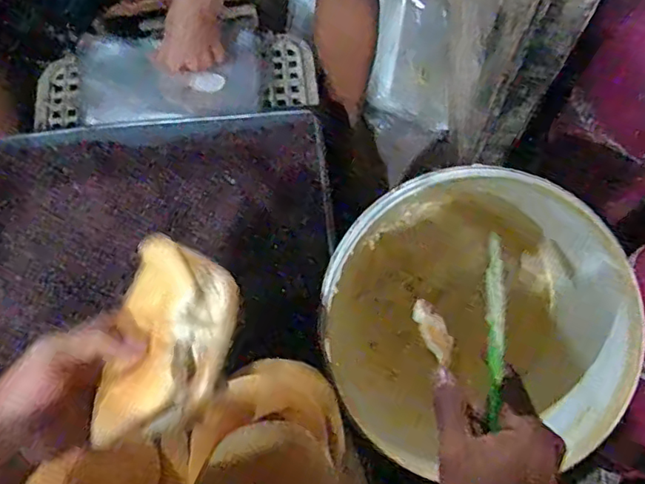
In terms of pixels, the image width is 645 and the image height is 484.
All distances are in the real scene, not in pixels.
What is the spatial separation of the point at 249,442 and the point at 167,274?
191 millimetres

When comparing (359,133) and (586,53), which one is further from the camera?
(359,133)

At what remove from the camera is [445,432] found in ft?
1.243

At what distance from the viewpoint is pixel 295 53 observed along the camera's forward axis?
885mm

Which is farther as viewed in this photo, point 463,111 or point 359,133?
point 359,133

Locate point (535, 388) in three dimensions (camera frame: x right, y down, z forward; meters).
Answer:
(0.296, 0.203, 0.783)

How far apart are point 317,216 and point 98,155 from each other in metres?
0.297

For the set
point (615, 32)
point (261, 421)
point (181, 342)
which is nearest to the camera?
point (181, 342)

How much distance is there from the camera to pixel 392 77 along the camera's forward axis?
100.2 centimetres

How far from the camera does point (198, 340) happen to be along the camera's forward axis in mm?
395

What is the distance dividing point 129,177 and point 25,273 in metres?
0.172

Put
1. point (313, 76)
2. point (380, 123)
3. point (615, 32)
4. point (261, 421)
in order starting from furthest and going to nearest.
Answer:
point (380, 123), point (313, 76), point (615, 32), point (261, 421)

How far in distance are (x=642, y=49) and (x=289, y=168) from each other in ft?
1.439

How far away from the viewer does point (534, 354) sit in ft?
2.637

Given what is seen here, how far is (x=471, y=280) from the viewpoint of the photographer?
34.70 inches

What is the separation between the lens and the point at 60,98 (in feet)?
2.850

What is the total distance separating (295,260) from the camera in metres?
0.733

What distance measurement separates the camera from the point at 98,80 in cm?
85.1

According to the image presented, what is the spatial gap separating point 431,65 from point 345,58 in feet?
0.843

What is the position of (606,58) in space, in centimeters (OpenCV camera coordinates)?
(34.0, -22.0, 68.0)

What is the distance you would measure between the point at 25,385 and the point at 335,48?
617 millimetres

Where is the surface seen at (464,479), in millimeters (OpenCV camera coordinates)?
(91, 151, 360)

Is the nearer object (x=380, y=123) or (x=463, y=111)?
(x=463, y=111)
